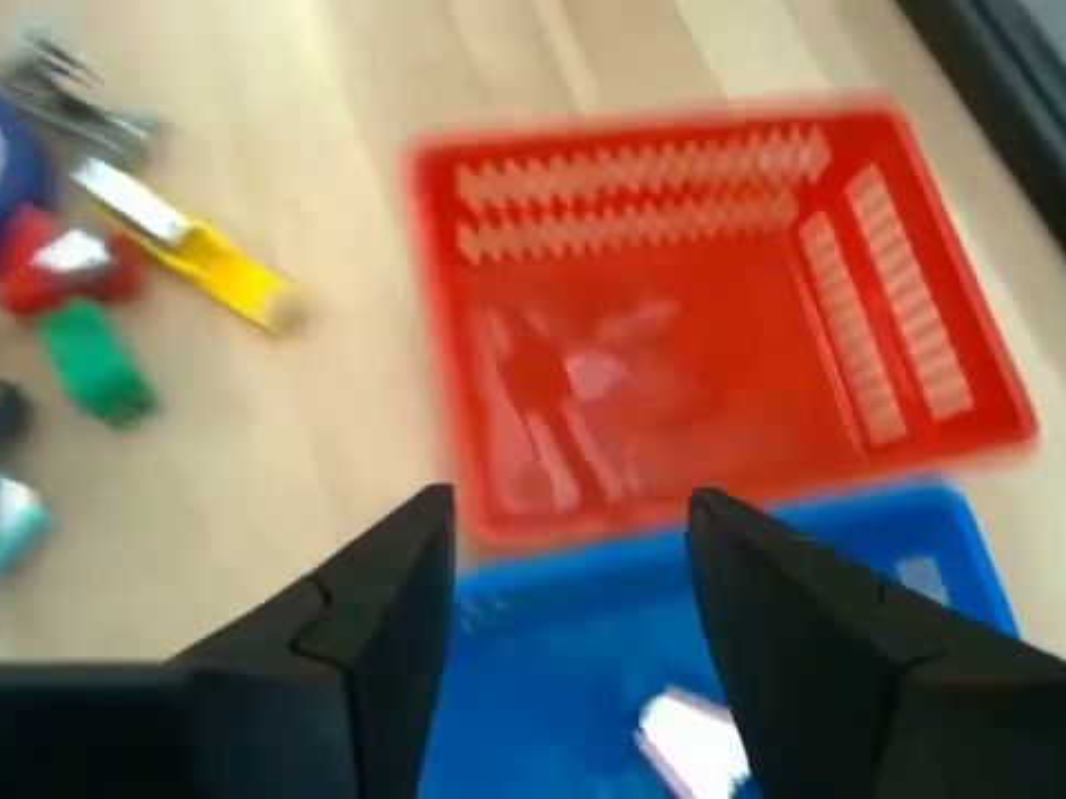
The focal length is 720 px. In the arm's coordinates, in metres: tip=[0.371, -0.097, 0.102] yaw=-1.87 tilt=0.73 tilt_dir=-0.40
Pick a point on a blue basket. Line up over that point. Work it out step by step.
Blue basket: at (575, 635)
Going straight down, the gripper lands at: (533, 568)
Offset right in the picture ≈ 0.018 m
Offset up in the picture ≈ -0.012 m
Picture right, in the arm's axes = (cos(yaw), sin(yaw)) = (cos(-1.87), sin(-1.87)) = (-0.295, -0.956)
Picture up, in the arm's axes = (-sin(yaw), cos(yaw)) = (0.956, -0.295)
Move = offset right · picture right + offset up · picture up = 0.018 · (-0.295, -0.956) + (-0.012) · (0.956, -0.295) = (-0.017, -0.014) m
Goal = tip + move = (0.371, -0.097) + (-0.017, -0.014) = (0.354, -0.111) m
Length of the move = √((-0.017)² + (-0.014)²) = 0.022 m
Lined up before moving (within 0.02 m)? 0.022 ≥ 0.02, so no
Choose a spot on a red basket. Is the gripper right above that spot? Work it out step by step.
Red basket: at (715, 328)
Going straight down, the gripper lands at: (533, 568)
Offset right in the picture ≈ 0.071 m
Offset up in the picture ≈ 0.090 m
Picture right, in the arm's axes = (cos(yaw), sin(yaw)) = (cos(-1.87), sin(-1.87)) = (-0.295, -0.956)
Picture up, in the arm's axes = (-sin(yaw), cos(yaw)) = (0.956, -0.295)
Move = offset right · picture right + offset up · picture up = 0.071 · (-0.295, -0.956) + 0.090 · (0.956, -0.295) = (0.065, -0.094) m
Goal = tip + move = (0.371, -0.097) + (0.065, -0.094) = (0.436, -0.191) m
Length of the move = √(0.065² + (-0.094)²) = 0.114 m
Lined up (within 0.02 m)? 0.114 ≥ 0.02, so no
